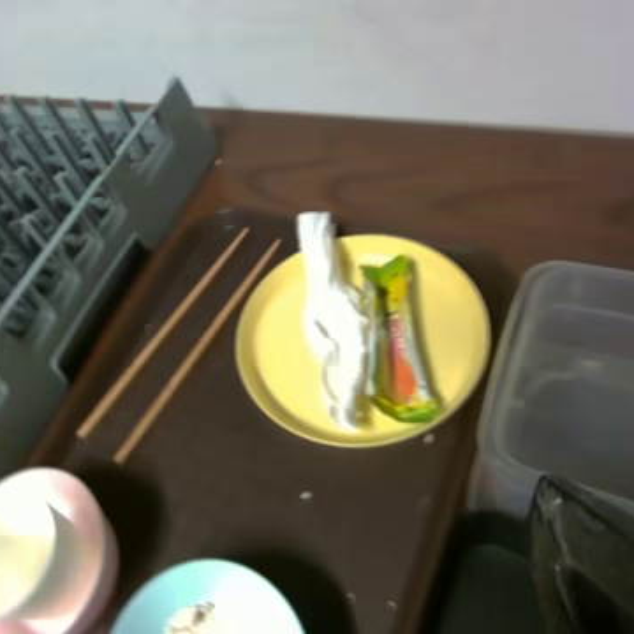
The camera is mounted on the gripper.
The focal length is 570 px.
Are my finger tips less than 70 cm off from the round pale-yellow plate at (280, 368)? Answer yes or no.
yes
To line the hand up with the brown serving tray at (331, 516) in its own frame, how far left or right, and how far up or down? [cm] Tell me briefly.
It's 6.1 cm right and 20.9 cm down.
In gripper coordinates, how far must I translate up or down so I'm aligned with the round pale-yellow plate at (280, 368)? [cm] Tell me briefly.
Go 15.3 cm down.
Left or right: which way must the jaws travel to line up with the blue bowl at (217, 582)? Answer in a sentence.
To reach the blue bowl at (217, 582), the hand has to go left.
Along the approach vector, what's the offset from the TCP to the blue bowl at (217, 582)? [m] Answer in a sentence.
Along where the gripper points, the separation between its tips and the blue bowl at (217, 582) is 0.172 m.
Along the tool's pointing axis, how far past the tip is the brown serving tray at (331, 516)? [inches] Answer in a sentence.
The remaining forward travel before the fingers are even with the brown serving tray at (331, 516) is 8.6 in.
